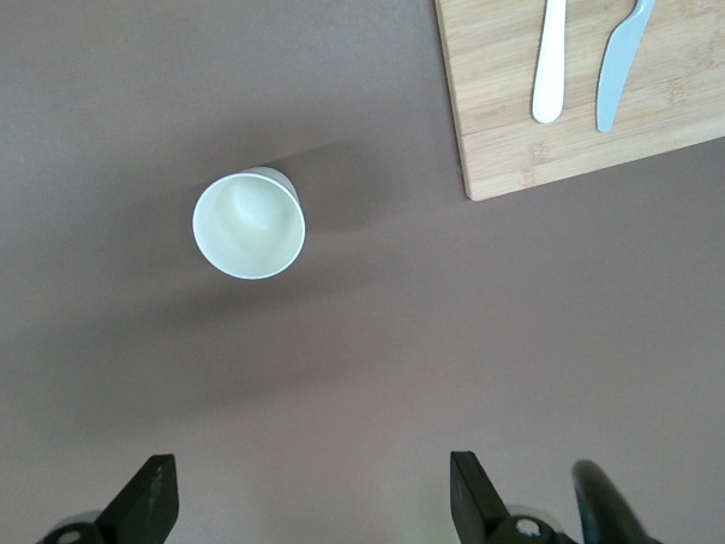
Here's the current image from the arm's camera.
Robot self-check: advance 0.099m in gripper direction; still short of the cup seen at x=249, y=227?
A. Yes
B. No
A
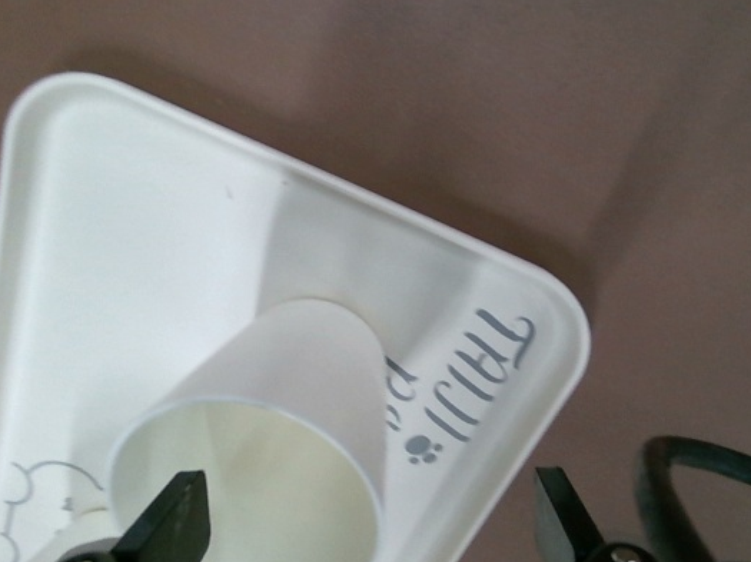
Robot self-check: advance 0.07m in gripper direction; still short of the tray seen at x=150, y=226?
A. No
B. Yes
A
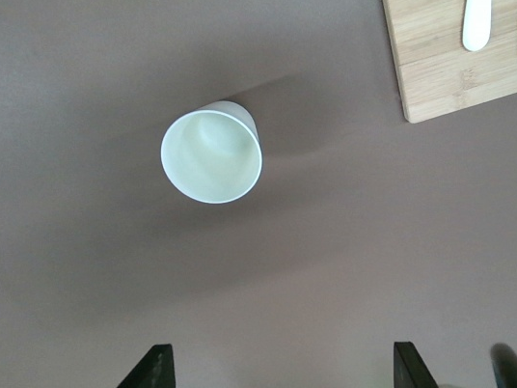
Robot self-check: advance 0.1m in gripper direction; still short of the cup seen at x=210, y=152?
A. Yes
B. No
A
